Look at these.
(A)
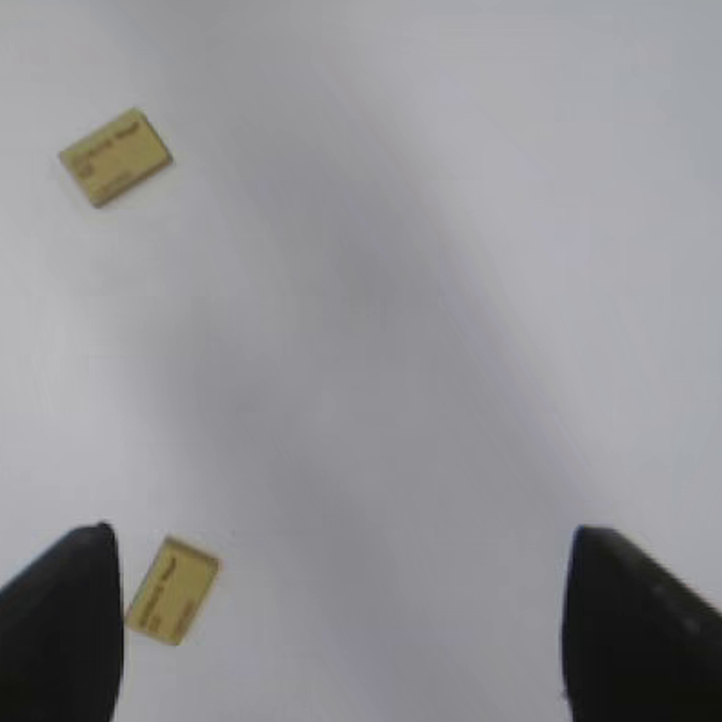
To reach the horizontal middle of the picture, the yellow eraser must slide right.
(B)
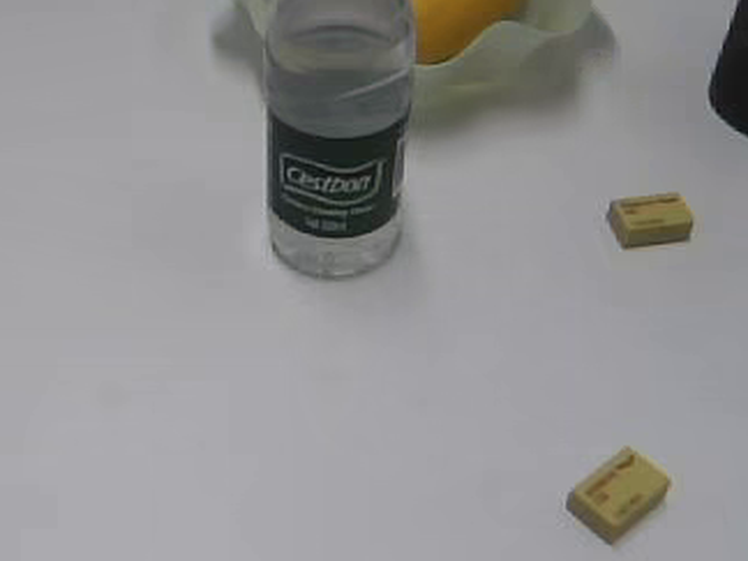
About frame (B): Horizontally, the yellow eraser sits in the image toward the right.
